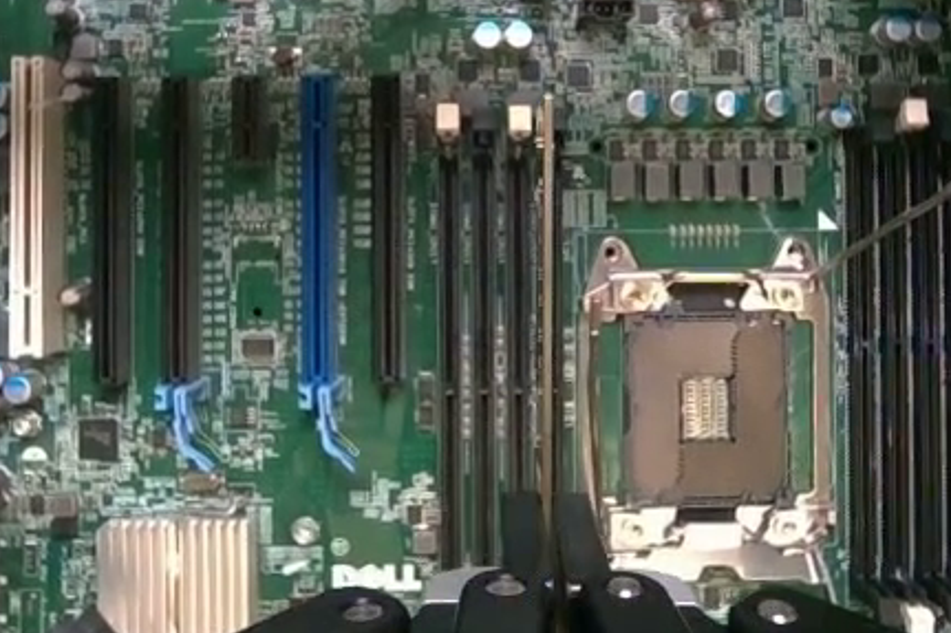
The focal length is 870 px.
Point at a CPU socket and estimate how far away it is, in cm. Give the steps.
Pixel: (704, 406)
Edge pixels: (703, 575), (707, 273)
Size in the image = sqrt((707 - 703)**2 + (575 - 273)**2) = 302 px
True size ~ 8.9 cm
Depth = focal length * true size / size in the image = 870 * 8.9 / 302 = 25.6 cm
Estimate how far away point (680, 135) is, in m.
0.267
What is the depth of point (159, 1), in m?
0.263
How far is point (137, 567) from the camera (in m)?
0.251
